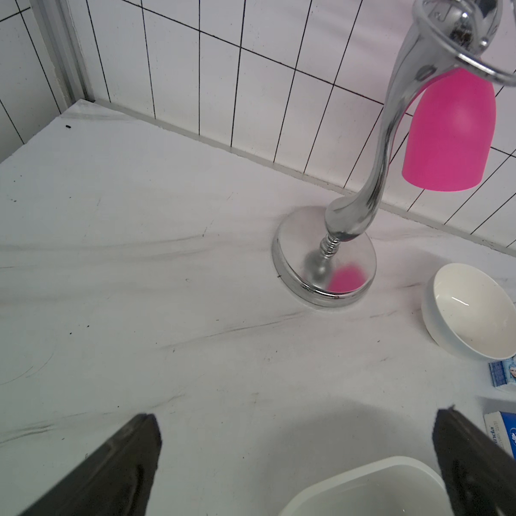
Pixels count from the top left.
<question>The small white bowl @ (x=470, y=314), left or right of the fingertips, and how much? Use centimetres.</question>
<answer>Right 24.9 centimetres</answer>
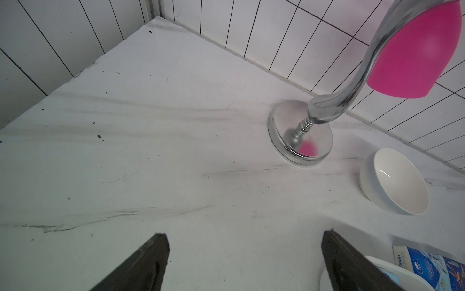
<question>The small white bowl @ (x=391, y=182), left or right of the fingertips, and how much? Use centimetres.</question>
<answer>Right 33.1 centimetres</answer>
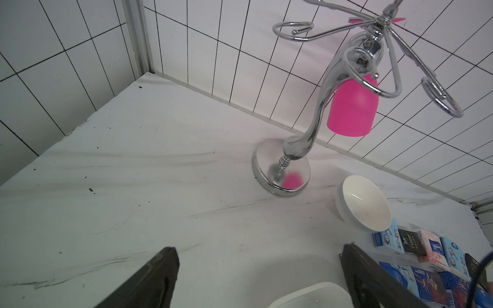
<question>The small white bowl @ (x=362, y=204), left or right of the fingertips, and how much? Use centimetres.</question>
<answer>Right 25.8 centimetres</answer>
